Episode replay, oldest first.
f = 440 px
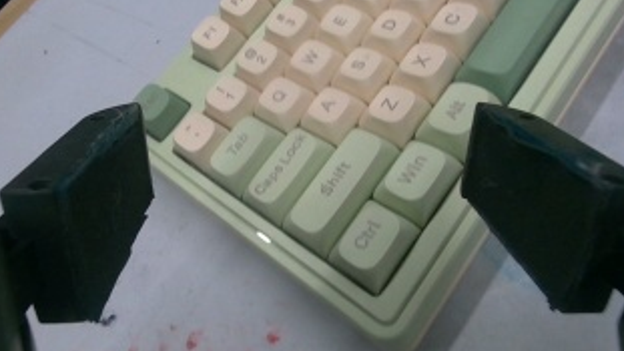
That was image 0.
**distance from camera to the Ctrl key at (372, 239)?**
12.2 cm

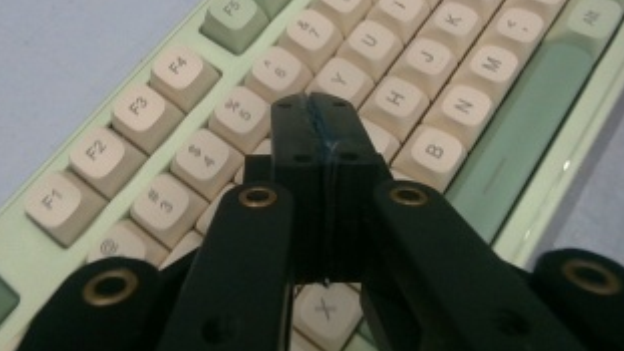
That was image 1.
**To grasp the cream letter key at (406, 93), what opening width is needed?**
1.5 cm

